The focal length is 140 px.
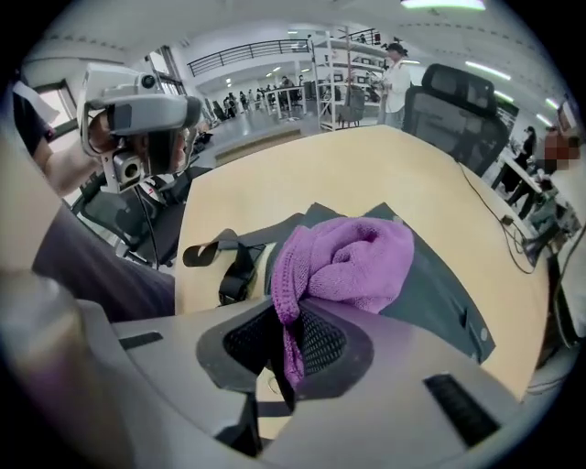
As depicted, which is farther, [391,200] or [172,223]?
[172,223]

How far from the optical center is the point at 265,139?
2336mm

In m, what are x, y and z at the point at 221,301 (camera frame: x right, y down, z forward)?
(-0.102, 0.105, 0.180)

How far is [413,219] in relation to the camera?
21.1cm

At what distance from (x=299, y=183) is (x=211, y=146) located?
3484 mm

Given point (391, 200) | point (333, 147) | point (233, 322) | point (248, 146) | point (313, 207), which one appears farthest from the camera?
point (248, 146)

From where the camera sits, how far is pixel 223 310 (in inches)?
2.86

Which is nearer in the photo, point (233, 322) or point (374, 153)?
point (233, 322)

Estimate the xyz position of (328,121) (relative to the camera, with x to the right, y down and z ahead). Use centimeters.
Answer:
(82.4, -236.1, 247.0)

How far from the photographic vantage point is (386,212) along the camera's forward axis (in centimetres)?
21.4

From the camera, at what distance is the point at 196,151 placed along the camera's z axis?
251.6 cm

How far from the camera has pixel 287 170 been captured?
0.370 meters

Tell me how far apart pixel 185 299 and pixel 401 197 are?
0.467m

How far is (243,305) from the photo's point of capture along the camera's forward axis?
0.083 meters

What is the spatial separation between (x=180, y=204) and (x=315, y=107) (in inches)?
149.62

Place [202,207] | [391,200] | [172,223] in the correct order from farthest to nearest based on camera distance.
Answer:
[172,223], [202,207], [391,200]

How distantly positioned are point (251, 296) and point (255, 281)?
23 millimetres

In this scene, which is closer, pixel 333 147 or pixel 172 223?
pixel 333 147

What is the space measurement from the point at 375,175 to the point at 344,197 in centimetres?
12.9

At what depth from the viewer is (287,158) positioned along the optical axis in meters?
0.419

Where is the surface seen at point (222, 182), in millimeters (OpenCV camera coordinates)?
(-210, -151, 397)

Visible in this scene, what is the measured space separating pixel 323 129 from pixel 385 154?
282.8cm

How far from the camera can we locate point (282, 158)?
1.384 ft
